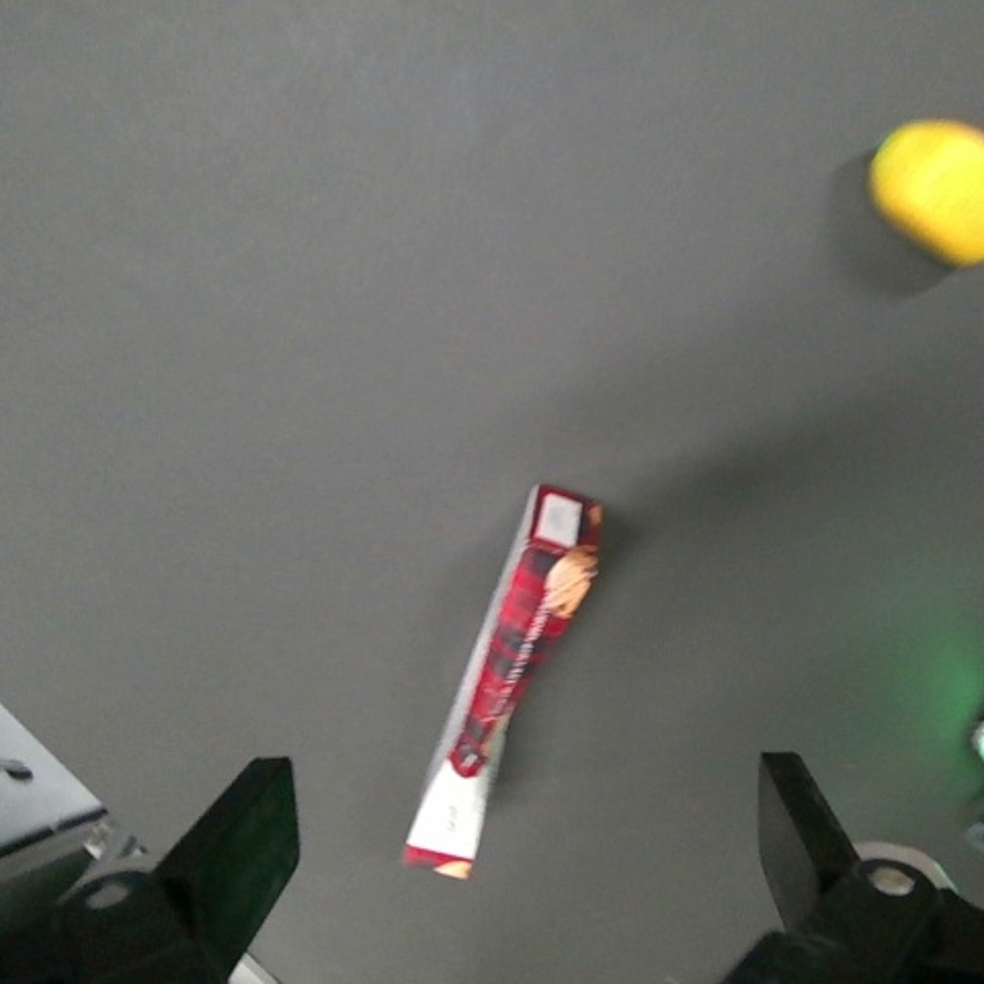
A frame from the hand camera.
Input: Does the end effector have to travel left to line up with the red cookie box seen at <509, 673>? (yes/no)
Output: yes
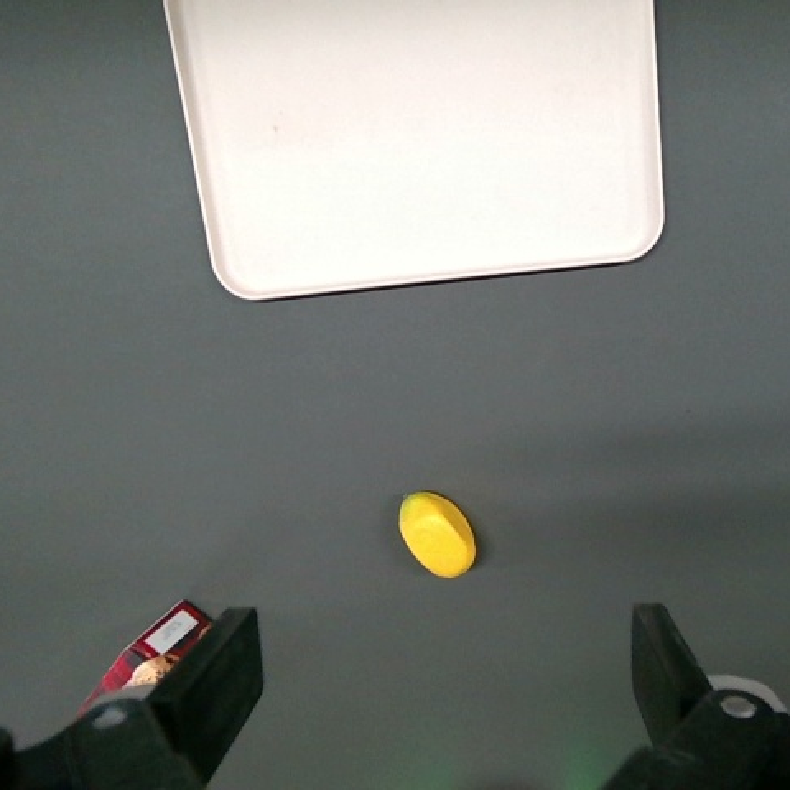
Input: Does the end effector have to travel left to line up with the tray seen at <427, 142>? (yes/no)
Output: yes
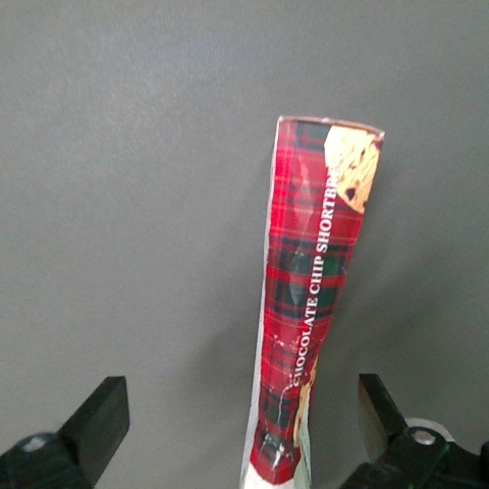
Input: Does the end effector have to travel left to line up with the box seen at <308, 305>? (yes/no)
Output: no
